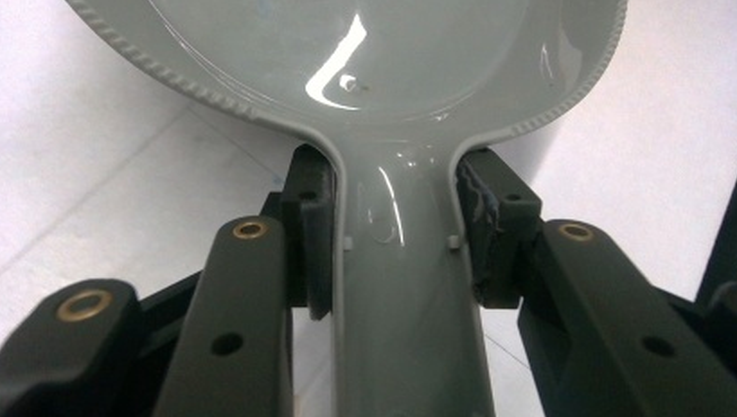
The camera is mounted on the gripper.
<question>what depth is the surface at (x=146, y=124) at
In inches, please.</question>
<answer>Approximately 5.2in</answer>
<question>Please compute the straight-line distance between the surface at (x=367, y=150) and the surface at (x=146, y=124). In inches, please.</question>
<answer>Approximately 3.3in</answer>
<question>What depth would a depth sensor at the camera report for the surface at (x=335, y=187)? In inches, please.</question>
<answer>Approximately 3.6in</answer>
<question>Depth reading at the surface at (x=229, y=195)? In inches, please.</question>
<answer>Approximately 5.1in</answer>
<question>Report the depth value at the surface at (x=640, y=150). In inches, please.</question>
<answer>Approximately 6.8in</answer>
